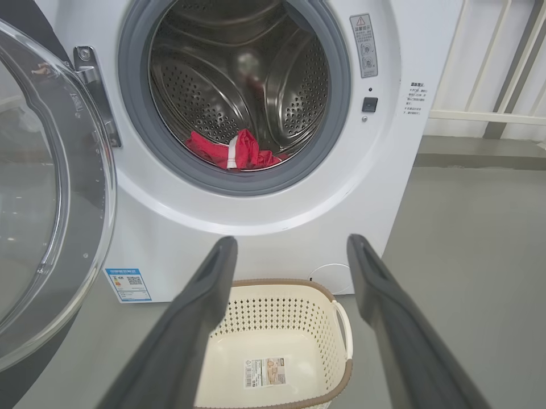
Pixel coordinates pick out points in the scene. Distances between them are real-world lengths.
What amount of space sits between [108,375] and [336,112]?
656 mm

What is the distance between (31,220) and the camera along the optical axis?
12.44 inches

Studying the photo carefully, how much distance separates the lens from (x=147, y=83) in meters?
0.420

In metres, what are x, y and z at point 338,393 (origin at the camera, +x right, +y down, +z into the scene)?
(0.093, 0.272, 0.371)

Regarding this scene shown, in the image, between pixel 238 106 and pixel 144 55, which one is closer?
pixel 144 55

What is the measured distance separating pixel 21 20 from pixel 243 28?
1.645 ft

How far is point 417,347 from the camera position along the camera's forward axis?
55 mm

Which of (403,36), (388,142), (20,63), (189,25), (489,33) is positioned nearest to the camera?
(20,63)

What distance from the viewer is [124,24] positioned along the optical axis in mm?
375

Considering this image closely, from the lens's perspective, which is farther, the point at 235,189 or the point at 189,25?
the point at 189,25

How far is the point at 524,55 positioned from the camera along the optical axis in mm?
1221

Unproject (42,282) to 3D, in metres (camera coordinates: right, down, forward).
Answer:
(-0.253, 0.086, 0.309)

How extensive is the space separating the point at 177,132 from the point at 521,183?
5.014 feet

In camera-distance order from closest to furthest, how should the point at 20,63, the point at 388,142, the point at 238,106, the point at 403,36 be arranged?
the point at 20,63 → the point at 403,36 → the point at 388,142 → the point at 238,106

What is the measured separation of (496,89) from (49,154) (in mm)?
1795

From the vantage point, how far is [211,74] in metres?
0.752

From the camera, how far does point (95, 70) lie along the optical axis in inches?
15.63

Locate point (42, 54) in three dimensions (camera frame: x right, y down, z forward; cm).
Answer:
(-19.4, -12.8, 24.3)

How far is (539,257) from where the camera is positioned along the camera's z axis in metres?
0.803

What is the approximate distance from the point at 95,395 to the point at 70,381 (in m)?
0.078

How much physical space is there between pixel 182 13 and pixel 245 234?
0.539 m

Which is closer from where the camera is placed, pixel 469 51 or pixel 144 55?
pixel 144 55

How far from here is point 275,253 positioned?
0.578 m
